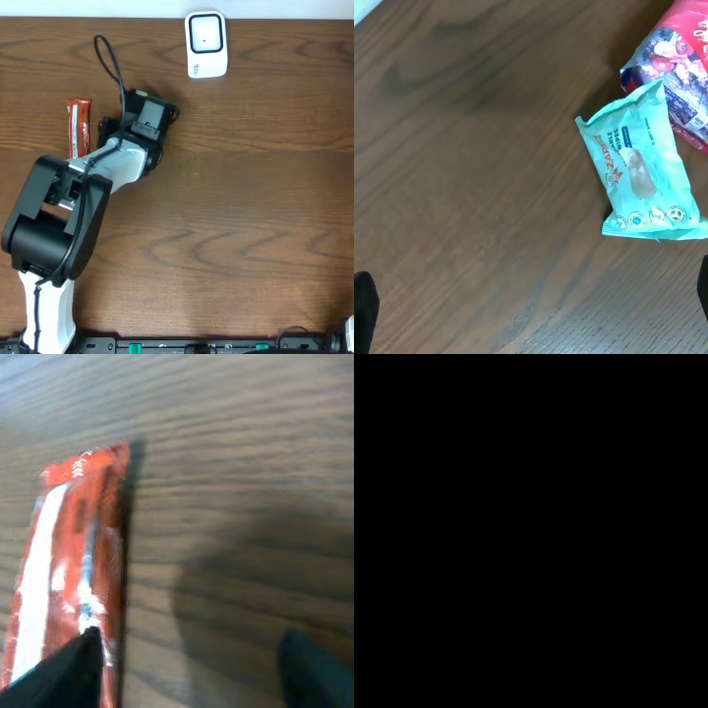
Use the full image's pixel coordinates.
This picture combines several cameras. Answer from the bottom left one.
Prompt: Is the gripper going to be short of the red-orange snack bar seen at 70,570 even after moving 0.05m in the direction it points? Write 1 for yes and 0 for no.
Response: 0

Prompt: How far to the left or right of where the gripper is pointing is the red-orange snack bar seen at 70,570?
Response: left by 4.7cm

